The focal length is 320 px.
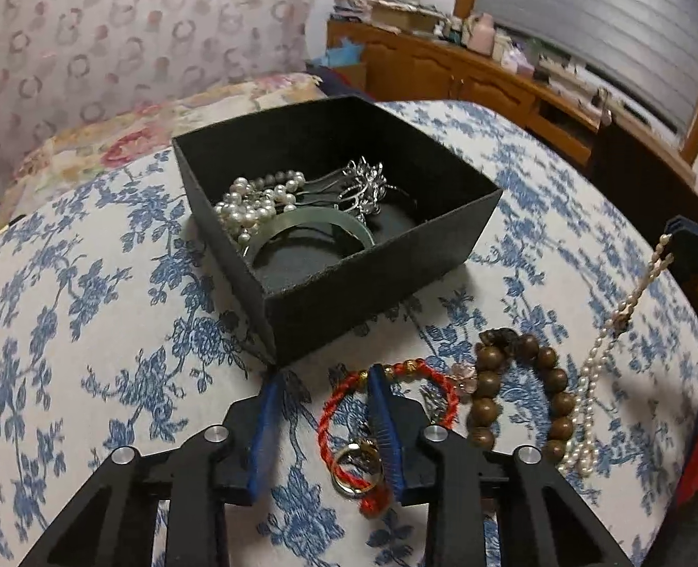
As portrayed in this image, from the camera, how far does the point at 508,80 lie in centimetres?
100.4

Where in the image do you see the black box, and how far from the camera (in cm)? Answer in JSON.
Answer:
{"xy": [378, 300], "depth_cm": 14.3}

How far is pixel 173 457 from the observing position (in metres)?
0.065

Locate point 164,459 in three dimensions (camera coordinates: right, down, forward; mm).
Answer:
(-49, 47, 65)

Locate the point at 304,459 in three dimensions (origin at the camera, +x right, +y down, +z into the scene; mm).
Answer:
(-17, 70, 112)

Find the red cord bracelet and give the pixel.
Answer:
(341, 407)

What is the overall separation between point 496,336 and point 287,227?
124 mm

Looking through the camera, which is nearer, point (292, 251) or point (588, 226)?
point (292, 251)

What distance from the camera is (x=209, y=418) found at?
0.115m

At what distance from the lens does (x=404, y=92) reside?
1.479 metres

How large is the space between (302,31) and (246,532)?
7.561ft

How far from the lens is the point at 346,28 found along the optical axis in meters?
1.538

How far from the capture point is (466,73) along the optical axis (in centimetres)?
114.4

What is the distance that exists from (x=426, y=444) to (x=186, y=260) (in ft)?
0.507

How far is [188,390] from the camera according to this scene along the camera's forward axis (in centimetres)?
12.1

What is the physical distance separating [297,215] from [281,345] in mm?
81

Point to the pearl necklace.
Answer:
(601,350)

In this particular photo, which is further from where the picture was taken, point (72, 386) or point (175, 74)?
point (175, 74)

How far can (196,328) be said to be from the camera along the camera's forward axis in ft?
0.458
